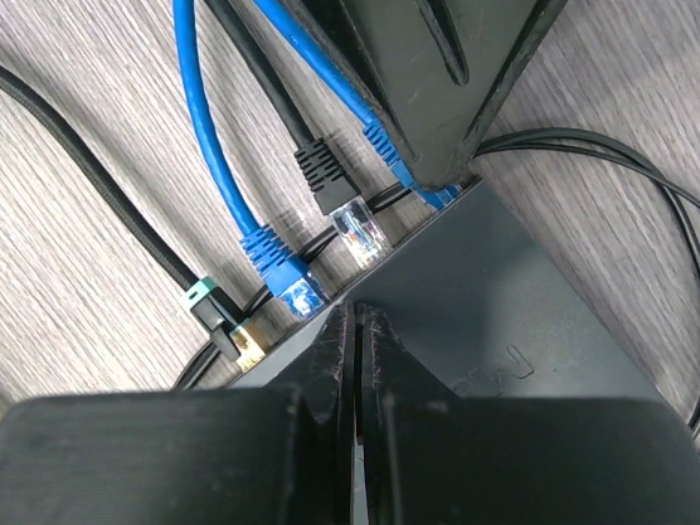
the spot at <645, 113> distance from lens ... 15 centimetres
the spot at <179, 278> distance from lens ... 18 centimetres
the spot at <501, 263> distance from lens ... 14 centimetres
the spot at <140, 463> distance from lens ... 3 centimetres
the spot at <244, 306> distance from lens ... 19 centimetres
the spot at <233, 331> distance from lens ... 18 centimetres
